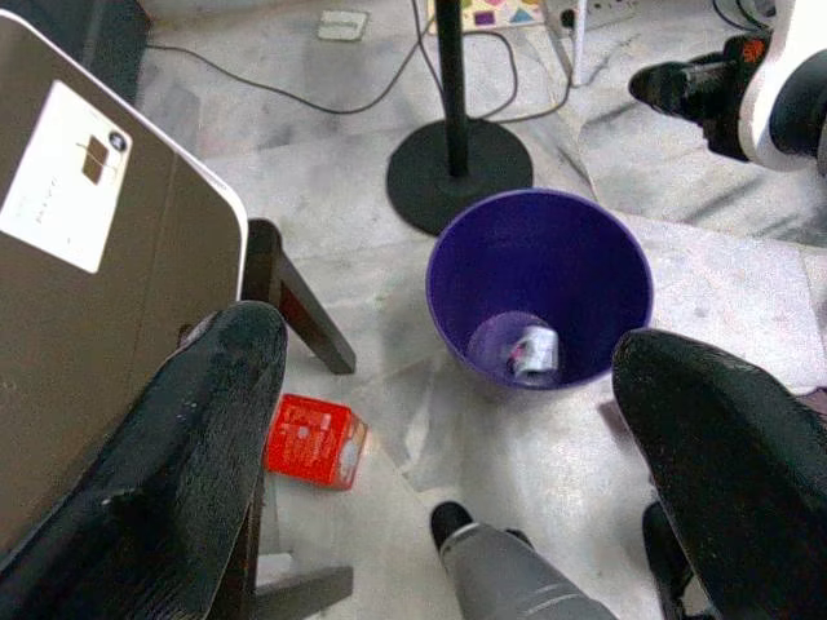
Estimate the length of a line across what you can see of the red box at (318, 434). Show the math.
Actual span ≈ 11.3 cm
Edges: (305, 482), (328, 401)
Span in the image = √((328 - 305)² + (482 - 401)²) = 84 px
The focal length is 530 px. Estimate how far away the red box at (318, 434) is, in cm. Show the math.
Depth = focal length × actual span / span in the image = 530 × 11.3 / 84 = 71.3 cm
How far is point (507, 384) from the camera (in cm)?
56.5
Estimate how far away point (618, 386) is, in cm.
10.4
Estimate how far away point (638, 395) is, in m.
0.09
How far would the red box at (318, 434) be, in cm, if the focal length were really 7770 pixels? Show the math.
Depth = focal length × actual span / span in the image = 7770 × 11.3 / 84 = 1045.2 cm
